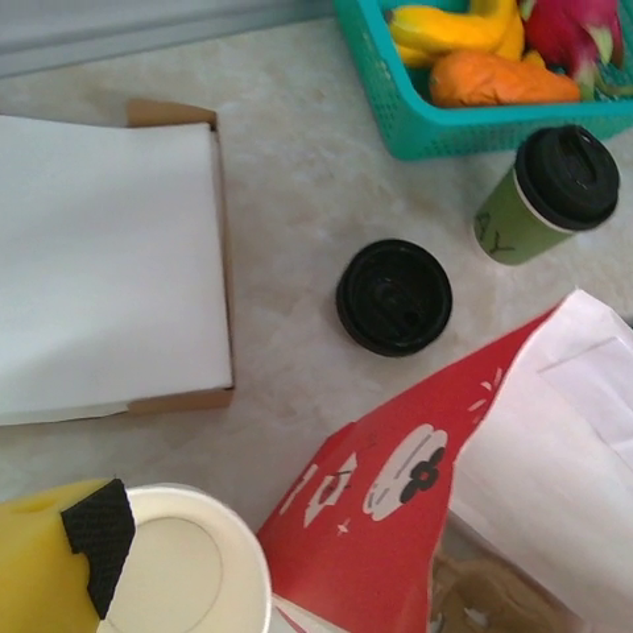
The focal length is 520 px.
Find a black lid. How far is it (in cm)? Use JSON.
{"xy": [394, 290], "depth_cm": 41.2}
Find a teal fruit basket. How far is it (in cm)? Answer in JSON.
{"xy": [418, 131], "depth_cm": 41.9}
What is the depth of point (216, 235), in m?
0.35
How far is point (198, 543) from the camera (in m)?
0.29
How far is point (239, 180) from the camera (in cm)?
42.7
